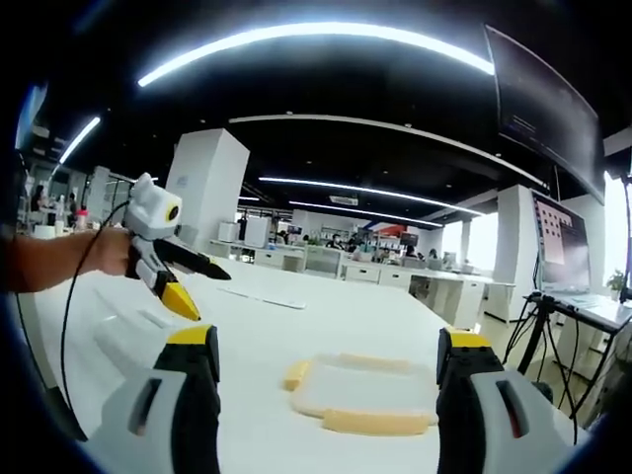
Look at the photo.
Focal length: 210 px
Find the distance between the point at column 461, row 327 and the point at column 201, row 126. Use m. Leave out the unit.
5.33

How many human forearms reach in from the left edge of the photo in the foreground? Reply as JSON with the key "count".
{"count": 1}

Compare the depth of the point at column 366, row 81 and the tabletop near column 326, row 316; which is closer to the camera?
tabletop near column 326, row 316

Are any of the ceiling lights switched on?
Yes, several long ceiling lights are glowing.

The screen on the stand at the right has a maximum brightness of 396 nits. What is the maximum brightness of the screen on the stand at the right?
396 nits

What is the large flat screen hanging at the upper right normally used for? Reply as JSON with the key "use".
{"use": "showing images, video or information"}

